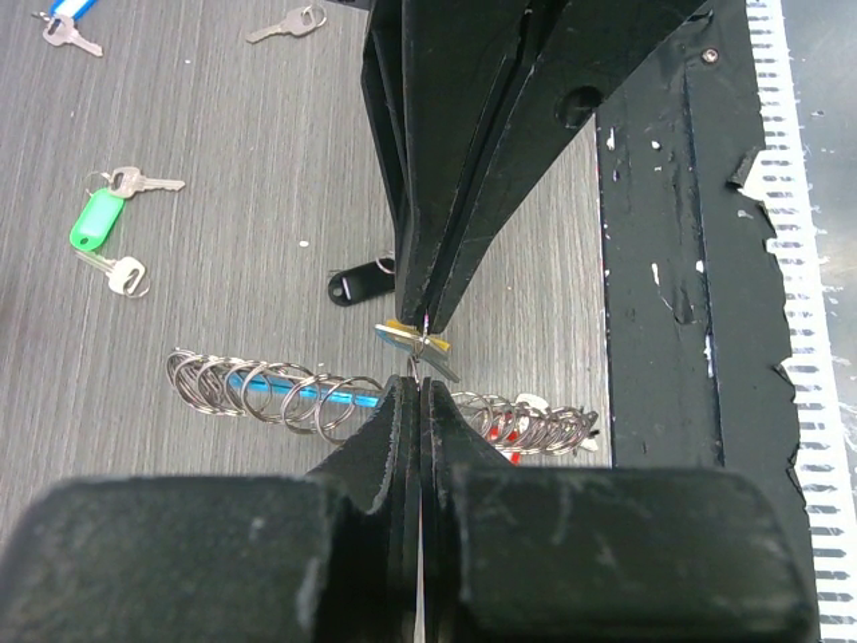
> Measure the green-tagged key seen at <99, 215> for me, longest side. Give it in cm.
4.3
